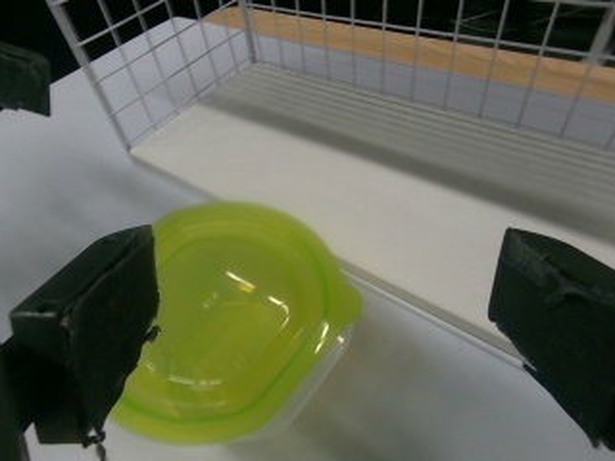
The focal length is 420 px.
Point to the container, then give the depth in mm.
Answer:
(231, 317), 161 mm

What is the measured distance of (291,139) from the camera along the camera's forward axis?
0.303 meters

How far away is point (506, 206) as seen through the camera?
9.45 inches

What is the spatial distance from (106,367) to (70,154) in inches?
13.26

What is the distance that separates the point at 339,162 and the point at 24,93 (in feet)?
0.594

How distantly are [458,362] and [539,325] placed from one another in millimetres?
131

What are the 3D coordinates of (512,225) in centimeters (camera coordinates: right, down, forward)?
(11.0, -0.3, 23.1)

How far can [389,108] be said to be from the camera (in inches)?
12.45

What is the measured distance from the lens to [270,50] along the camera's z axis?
0.402 meters

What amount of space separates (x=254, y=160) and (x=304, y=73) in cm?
11.9

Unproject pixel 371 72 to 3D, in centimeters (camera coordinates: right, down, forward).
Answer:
(5.3, -13.2, 35.0)

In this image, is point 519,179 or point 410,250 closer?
point 410,250

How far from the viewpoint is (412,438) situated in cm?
17.8

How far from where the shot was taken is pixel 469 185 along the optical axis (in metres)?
0.254

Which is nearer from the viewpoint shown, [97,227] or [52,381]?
[52,381]

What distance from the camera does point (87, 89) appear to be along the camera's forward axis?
42.2cm

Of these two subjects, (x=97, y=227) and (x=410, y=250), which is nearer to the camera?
(x=410, y=250)

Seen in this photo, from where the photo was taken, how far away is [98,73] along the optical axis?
446 millimetres
